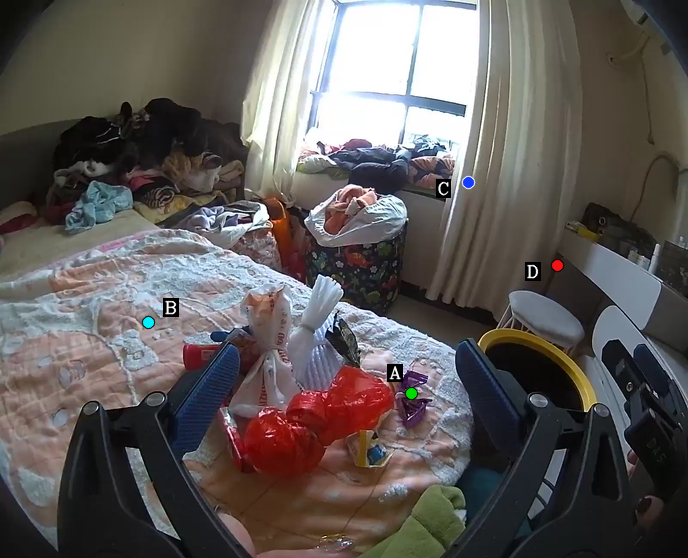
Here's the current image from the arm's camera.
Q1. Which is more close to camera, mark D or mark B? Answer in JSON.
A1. {"value": "mark B"}

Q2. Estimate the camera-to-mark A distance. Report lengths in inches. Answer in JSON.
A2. {"value_in": 12}

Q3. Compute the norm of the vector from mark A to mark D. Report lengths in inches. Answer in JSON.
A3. {"value_in": 54}

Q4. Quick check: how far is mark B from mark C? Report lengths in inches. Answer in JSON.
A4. {"value_in": 53}

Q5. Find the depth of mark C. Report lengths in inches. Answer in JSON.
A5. {"value_in": 46}

